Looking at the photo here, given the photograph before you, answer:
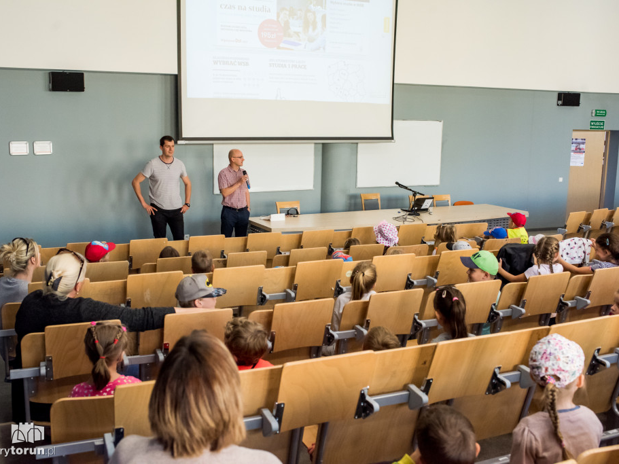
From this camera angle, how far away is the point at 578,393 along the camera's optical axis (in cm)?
303

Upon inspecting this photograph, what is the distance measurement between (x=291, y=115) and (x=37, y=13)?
3799 millimetres

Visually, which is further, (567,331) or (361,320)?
(361,320)

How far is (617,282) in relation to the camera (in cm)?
434

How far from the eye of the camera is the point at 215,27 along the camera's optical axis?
7917 millimetres

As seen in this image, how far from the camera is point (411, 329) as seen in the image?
383cm

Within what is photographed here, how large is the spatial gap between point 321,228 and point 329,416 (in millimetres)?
5084

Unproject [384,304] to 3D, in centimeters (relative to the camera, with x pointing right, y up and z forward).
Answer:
(48, -47, 354)

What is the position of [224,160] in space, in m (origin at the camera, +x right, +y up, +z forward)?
(-1.32, 1.11, 8.50)

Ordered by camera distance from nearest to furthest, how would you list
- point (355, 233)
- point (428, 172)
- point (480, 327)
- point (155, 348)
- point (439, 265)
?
point (155, 348)
point (480, 327)
point (439, 265)
point (355, 233)
point (428, 172)

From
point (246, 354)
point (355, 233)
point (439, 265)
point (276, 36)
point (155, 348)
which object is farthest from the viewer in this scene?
point (276, 36)

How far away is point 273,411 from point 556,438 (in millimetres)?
1079

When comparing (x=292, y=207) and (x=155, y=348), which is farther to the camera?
(x=292, y=207)

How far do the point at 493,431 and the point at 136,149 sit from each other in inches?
257

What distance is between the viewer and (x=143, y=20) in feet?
25.0

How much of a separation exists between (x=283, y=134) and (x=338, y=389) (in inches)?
268

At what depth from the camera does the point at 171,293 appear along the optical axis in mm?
3976

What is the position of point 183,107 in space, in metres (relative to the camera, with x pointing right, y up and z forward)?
(-1.84, 1.81, 7.93)

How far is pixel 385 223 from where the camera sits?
5.87m

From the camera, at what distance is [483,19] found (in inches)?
411

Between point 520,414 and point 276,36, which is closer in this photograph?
point 520,414

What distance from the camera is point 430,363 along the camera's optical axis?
2.56 metres

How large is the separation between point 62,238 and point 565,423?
715cm
